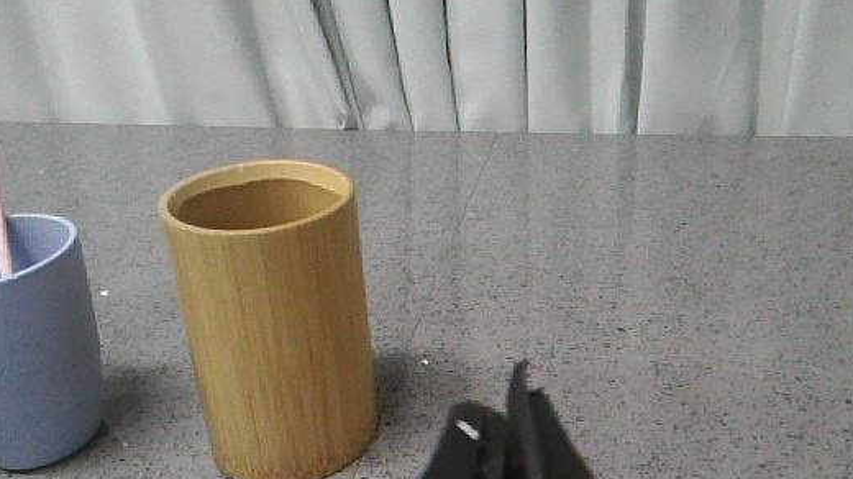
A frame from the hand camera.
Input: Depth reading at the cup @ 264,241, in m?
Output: Approx. 0.318 m
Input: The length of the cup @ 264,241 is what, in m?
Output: Approx. 0.151 m
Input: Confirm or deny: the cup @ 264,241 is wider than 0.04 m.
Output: Yes
